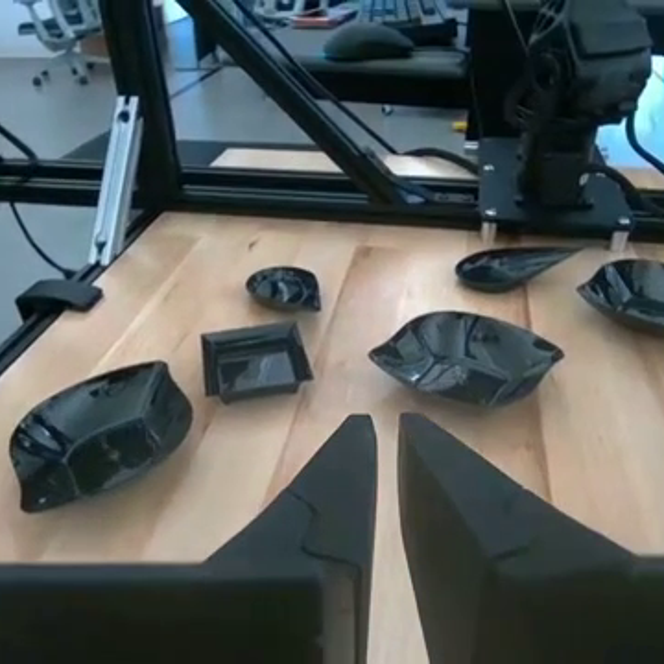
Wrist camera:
Does the width of the square plate at 253,356 exceed 50 mm?
(1) Yes
(2) No
1

What's the depth of the square plate at 253,356 in this frame?
(1) 370 mm
(2) 191 mm
(3) 99 mm
(4) 718 mm
1

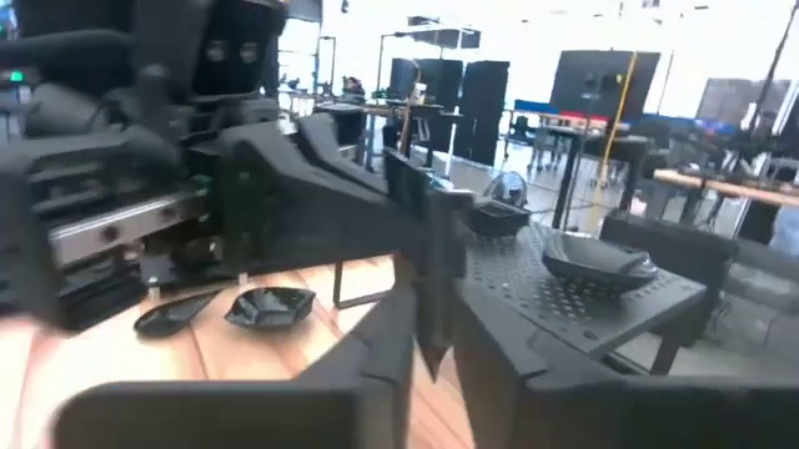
What's the depth of the glossy black teardrop-shaped mini plate at 272,307 in this frame?
(1) 217 mm
(2) 102 mm
(3) 48 mm
(4) 460 mm
4

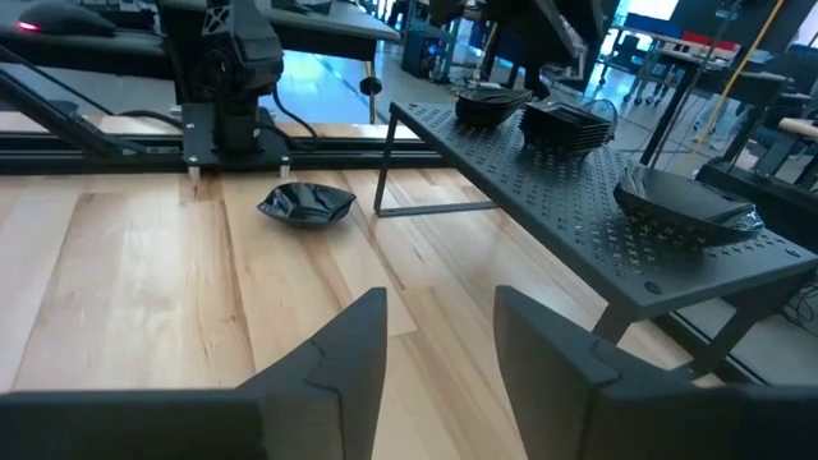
What's the depth of the glossy black rounded plate at 308,205 in this frame?
(1) 155 mm
(2) 444 mm
(3) 313 mm
(4) 220 mm
2

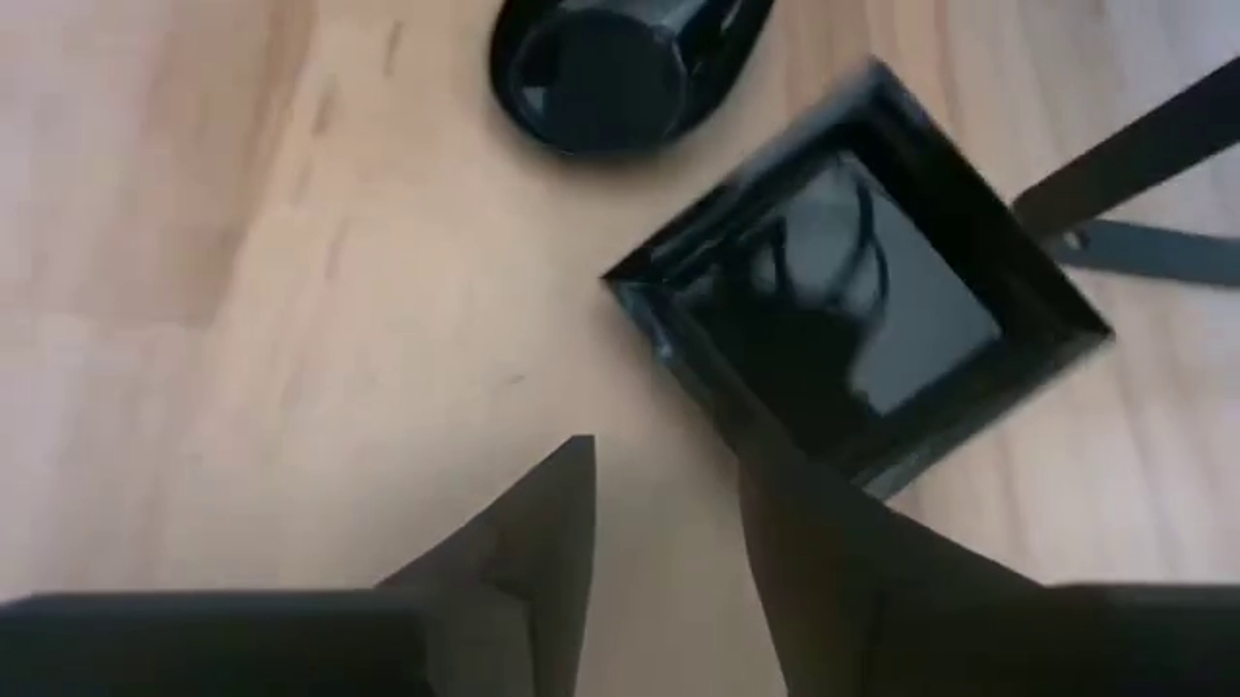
What's the depth of the square plate at 855,308 in this frame?
(1) 115 mm
(2) 178 mm
1

